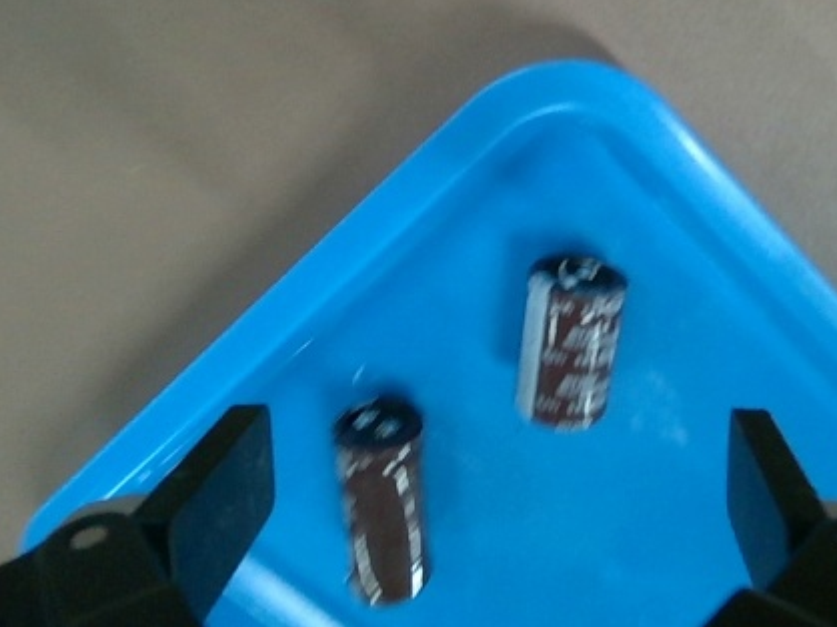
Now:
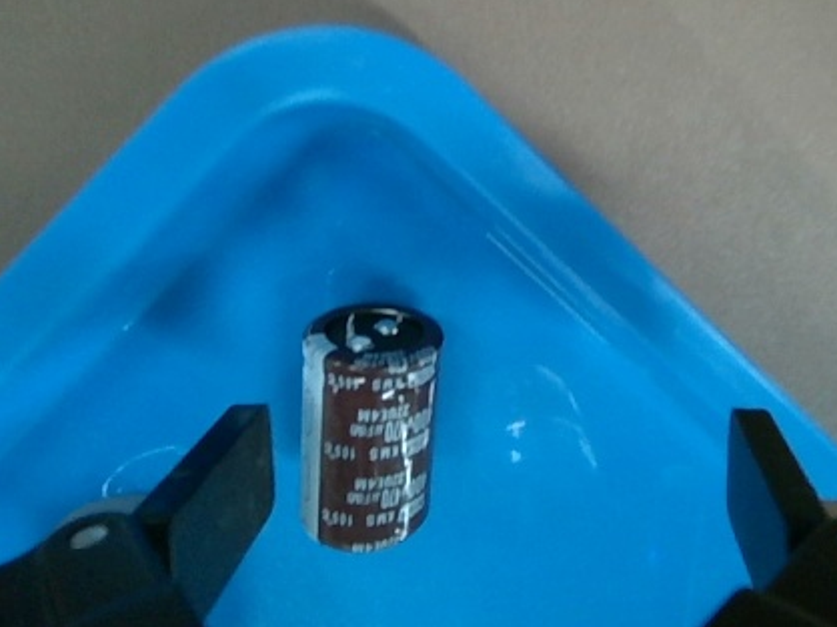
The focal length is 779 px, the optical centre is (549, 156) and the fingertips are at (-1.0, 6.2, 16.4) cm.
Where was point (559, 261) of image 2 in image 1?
[719, 230]
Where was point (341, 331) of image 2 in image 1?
[556, 271]
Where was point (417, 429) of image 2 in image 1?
[606, 346]
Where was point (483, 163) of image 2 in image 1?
[671, 158]
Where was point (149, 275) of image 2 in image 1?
[429, 229]
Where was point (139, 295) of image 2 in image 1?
[421, 242]
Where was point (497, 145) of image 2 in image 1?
[675, 144]
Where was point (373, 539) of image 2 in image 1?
[570, 423]
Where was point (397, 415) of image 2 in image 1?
[594, 335]
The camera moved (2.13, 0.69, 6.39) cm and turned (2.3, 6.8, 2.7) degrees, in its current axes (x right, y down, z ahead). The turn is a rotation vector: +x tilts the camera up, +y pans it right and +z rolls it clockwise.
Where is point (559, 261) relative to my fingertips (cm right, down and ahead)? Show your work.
Same point in image 1: (719, 230)
Lens distortion: small
Corrected for the turn = (719, 230) rotated by (-2.3, -6.8, -2.7) degrees = (629, 254)
Disparity in x = 629 - 559 = 70 px
Pixels from centre = 629 - 549 = 80 px
Depth = (focal length × move right - pixels from centre × move ahead) / disparity = (779 × 2.13 - 80 × 6.39) / 70 = (1659.27 - 511.2) / 70 = 1148.07 / 70 = 16.4 cm
Right of the camera = (x - centre x) × depth / focal length = (559 - 549) × 16.4 / 779 = 0.2 cm
Down from the camera = (y - centre y) × depth / focal length = (261 - 156) × 16.4 / 779 = 2.2 cm
Offset = (right, down, depth) - fingertips = (0.2, 2.2, 16.4) - (-1.0, 6.2, 16.4) = (1.2, -4.0, 0.0) cm
Would the fingertips close on that exact spot? no
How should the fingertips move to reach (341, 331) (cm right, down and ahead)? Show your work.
Same point in image 1: (556, 271)
Lens distortion: small
Corrected for the turn = (556, 271) rotated by (-2.3, -6.8, -2.7) degrees = (469, 306)
Disparity in x = 469 - 341 = 128 px
Pixels from centre = 469 - 549 = -80 px
Depth = (focal length × move right - pixels from centre × move ahead) / disparity = (779 × 2.13 - (-80) × 6.39) / 128 = (1659.27 - (-511.2)) / 128 = 2170.47 / 128 = 17.0 cm
Right of the camera = (x - centre x) × depth / focal length = (341 - 549) × 17.0 / 779 = -4.5 cm
Down from the camera = (y - centre y) × depth / focal length = (331 - 156) × 17.0 / 779 = 3.8 cm
Offset = (right, down, depth) - fingertips = (-4.5, 3.8, 17.0) - (-1.0, 6.2, 16.4) = (-3.5, -2.4, 0.6) cm
Would the fingertips close on that exact spot? no
